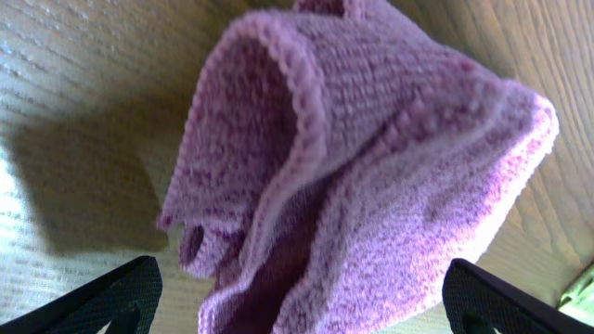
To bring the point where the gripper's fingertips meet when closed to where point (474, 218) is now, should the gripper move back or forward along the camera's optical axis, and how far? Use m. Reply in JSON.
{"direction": "forward", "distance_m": 0.024}

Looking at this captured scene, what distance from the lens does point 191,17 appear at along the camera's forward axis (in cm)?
8.3

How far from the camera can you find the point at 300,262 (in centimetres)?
7.7

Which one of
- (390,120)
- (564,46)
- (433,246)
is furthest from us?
(564,46)

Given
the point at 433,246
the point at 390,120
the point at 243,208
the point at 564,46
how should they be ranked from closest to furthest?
the point at 390,120, the point at 243,208, the point at 433,246, the point at 564,46

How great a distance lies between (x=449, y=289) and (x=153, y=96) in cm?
10.6

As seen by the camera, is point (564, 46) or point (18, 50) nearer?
point (18, 50)

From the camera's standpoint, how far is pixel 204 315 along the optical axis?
0.089 m

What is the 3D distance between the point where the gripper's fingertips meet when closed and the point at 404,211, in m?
0.040

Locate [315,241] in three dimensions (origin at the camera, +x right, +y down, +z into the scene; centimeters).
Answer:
(0.4, 1.7, 6.9)

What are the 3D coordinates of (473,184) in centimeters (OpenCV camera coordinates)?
(6.3, 0.6, 10.8)

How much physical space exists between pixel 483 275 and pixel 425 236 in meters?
0.034

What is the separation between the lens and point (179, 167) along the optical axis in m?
0.062

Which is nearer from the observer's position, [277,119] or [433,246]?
[277,119]

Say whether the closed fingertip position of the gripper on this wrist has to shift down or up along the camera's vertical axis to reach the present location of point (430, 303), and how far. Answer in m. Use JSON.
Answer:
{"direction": "down", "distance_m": 0.028}

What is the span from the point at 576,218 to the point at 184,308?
1.227 ft

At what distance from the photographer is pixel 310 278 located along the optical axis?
0.236 feet

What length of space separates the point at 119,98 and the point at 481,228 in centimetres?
14.1

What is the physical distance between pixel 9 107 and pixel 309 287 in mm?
85

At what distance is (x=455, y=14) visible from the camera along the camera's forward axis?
0.416 ft

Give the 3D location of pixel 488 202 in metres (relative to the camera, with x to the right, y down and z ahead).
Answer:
(0.075, 0.014, 0.118)

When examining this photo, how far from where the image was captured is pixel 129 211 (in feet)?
0.313

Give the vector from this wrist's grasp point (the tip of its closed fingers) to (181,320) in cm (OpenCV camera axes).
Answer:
(-4.7, 2.9, 2.7)

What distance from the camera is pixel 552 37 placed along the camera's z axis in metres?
0.165

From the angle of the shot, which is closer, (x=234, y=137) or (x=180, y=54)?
(x=234, y=137)

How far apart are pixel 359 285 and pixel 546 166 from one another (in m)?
0.207

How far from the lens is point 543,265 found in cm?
31.2
